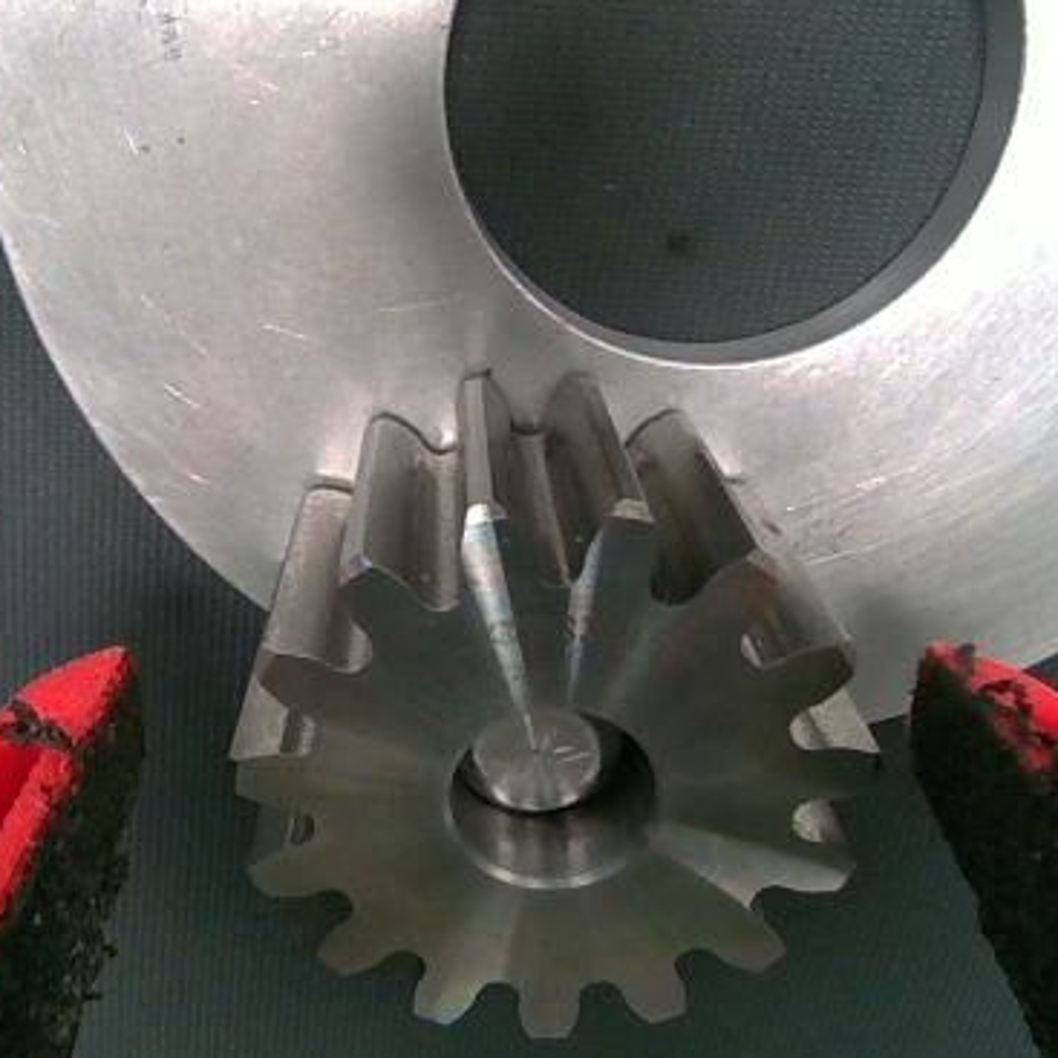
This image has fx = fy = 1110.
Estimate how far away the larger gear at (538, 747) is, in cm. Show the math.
Actual span ≈ 4.8 cm
Endpoints: (355, 494), (687, 951)
Span in pixels = √((687 - 355)² + (951 - 494)²) = 565 px
Distance = focal length · actual span / span in pixels = 1110 · 4.8 / 565 = 9.4 cm
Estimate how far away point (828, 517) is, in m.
0.11
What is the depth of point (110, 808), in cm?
8.8
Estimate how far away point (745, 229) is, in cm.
10.6
